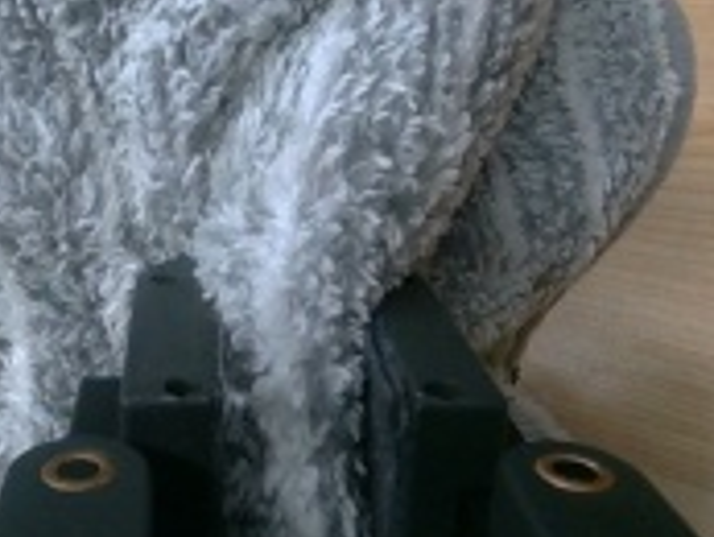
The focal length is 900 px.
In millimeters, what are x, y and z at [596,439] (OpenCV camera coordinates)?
(47, 35, 194)

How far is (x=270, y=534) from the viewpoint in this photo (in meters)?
0.08

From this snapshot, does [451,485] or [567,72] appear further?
[567,72]

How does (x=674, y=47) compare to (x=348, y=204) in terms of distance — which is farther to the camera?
(x=674, y=47)

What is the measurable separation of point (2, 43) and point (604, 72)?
7.0cm

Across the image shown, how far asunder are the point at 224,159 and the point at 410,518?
41mm

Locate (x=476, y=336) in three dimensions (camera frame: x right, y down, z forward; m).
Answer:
(0.013, 0.008, 0.106)

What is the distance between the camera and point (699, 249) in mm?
214

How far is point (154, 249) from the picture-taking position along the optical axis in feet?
0.31

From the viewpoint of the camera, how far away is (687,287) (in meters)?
0.21

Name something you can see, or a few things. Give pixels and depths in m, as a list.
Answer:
- towel (241, 47): 0.094 m

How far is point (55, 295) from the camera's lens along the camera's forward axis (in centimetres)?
9.4

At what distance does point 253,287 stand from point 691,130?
0.17 metres

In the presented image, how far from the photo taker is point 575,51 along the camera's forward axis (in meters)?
0.11

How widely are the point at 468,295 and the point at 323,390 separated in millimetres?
26

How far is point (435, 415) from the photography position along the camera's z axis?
7.6 centimetres

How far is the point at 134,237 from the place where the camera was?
0.310 feet

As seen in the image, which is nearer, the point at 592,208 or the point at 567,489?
the point at 567,489
